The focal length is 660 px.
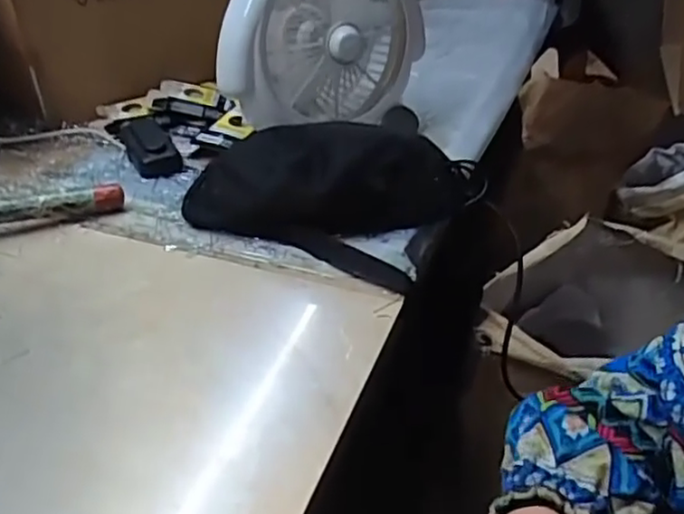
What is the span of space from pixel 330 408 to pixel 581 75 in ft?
2.907

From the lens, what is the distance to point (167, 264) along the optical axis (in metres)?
0.617

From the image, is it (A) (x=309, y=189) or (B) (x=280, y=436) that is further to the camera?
(A) (x=309, y=189)

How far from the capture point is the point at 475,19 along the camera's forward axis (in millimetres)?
1210

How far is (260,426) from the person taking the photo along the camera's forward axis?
1.542 feet

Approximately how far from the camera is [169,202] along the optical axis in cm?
70.2

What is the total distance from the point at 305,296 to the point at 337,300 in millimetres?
29

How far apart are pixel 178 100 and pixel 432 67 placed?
40.5 centimetres

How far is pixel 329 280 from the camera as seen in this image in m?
0.591

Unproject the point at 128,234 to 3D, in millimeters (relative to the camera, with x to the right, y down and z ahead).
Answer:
(-211, -22, 651)

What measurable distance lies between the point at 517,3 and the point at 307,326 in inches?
38.08

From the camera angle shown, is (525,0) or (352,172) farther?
(525,0)

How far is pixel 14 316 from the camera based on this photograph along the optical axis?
0.553 meters

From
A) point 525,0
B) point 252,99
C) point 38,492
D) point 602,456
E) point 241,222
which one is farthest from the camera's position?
point 525,0

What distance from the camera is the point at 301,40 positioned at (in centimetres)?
71.5

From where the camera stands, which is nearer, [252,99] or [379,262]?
[379,262]

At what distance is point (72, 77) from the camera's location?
90.3cm

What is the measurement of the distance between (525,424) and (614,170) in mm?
776

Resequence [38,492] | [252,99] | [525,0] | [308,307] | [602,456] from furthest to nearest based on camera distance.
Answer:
[525,0] > [252,99] > [308,307] > [38,492] > [602,456]

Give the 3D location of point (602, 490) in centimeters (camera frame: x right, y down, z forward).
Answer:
(13.4, 12.1, 34.2)

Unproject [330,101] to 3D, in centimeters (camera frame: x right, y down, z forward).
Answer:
(-1.4, -19.0, 82.2)

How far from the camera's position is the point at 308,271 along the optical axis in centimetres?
60.3

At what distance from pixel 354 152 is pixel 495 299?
9.91 inches
